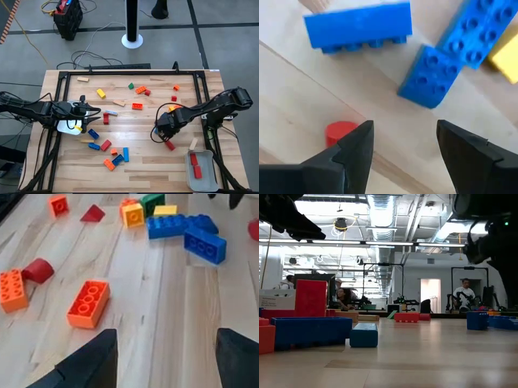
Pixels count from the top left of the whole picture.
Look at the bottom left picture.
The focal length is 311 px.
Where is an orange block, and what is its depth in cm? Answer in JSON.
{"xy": [87, 302], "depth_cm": 37.7}
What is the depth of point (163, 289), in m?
0.416
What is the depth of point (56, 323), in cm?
38.8
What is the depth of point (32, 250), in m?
0.517
